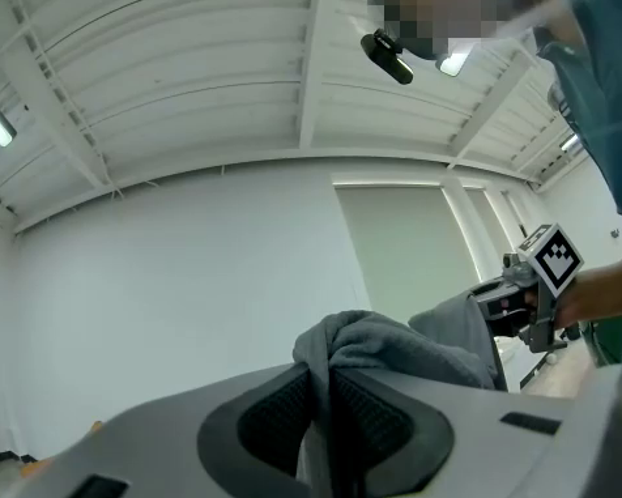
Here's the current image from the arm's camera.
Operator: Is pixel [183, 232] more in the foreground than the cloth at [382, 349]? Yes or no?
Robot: No
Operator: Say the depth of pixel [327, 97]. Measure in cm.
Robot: I'd estimate 138.4 centimetres.
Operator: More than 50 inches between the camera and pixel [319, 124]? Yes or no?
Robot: Yes
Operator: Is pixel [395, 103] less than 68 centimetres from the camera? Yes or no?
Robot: No
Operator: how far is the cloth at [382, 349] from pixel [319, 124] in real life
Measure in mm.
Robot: It's about 1918 millimetres.
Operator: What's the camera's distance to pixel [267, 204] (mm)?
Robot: About 1574 millimetres from the camera.
